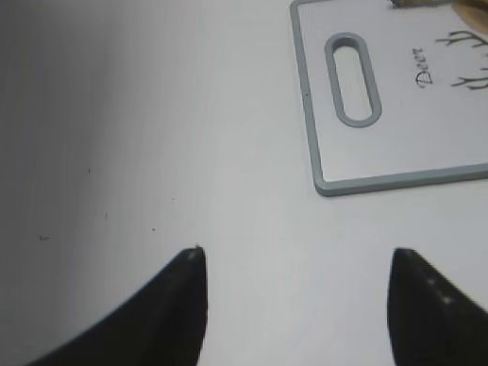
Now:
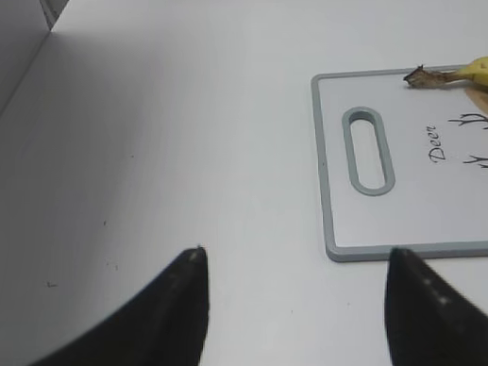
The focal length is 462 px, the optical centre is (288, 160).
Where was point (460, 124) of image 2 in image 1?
[447, 43]
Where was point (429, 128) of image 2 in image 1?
[415, 51]
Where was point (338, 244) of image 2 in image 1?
[326, 179]
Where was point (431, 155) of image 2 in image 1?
[418, 79]
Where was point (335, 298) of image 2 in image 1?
[326, 232]
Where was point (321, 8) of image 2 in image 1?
out of view
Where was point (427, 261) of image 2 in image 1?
[415, 189]
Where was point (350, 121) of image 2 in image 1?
[333, 49]
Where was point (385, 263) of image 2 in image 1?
[374, 194]
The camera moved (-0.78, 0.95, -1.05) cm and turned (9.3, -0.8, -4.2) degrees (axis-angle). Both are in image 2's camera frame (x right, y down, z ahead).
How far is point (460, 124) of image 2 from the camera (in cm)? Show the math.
In image 1: (447, 43)
Lens distortion: small
Without the rotation = (447, 43) rotated by (-9.3, 0.8, 4.2) degrees = (455, 132)
Disparity in y = 132 - 124 = 8 px, too small to triangulate
Depth ≈ 45.8 cm
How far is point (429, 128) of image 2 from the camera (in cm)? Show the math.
In image 1: (415, 51)
Lens distortion: small
Without the rotation = (415, 51) rotated by (-9.3, 0.8, 4.2) degrees = (424, 137)
Disparity in y = 137 - 128 = 9 px, too small to triangulate
Depth ≈ 45.7 cm
